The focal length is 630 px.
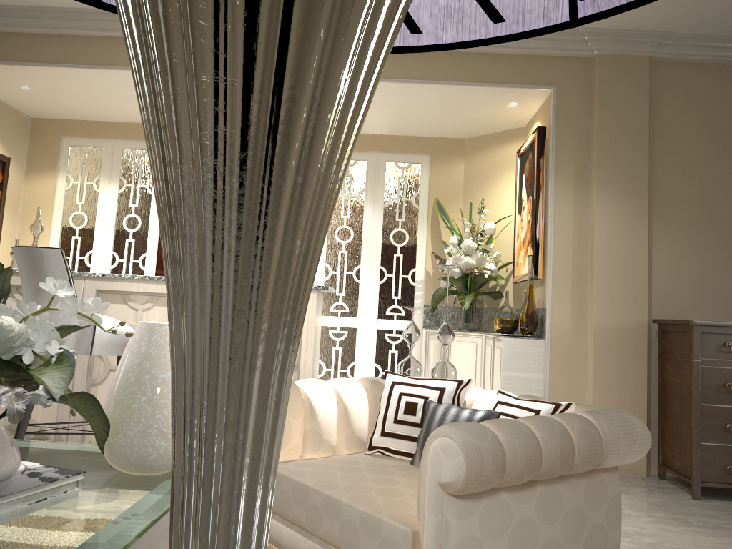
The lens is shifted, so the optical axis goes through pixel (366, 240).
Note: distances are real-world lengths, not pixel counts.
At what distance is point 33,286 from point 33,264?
87 millimetres

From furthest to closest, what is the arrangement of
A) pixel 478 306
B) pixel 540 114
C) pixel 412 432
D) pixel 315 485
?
pixel 478 306 → pixel 540 114 → pixel 412 432 → pixel 315 485

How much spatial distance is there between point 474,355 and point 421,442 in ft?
8.08

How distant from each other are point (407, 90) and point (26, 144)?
2.95 m

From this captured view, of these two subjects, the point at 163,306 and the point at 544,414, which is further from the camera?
the point at 163,306

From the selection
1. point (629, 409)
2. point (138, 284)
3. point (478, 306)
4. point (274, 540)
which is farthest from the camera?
point (478, 306)

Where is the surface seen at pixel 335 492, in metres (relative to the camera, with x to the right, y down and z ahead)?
(-0.07, 0.57, 1.44)

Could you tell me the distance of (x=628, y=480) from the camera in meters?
3.15

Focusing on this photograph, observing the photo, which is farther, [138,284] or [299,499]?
[138,284]

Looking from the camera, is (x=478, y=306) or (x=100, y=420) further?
(x=478, y=306)

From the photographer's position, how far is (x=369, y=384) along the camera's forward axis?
1.95 m

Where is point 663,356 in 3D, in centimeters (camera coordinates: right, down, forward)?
(153, 60, 326)

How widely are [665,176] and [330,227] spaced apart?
2.23m

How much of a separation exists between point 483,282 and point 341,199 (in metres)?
1.22

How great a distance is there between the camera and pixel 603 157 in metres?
3.45

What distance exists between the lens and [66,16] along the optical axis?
3651 mm

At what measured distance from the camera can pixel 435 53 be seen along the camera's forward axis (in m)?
3.61

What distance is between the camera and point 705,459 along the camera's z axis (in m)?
2.89

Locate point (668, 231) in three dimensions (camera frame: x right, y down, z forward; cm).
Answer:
(165, -5, 345)

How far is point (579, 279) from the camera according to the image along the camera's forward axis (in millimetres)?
3437

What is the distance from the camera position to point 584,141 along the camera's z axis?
3524 mm

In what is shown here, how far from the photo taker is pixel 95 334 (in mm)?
2453

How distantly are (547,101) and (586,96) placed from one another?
23cm
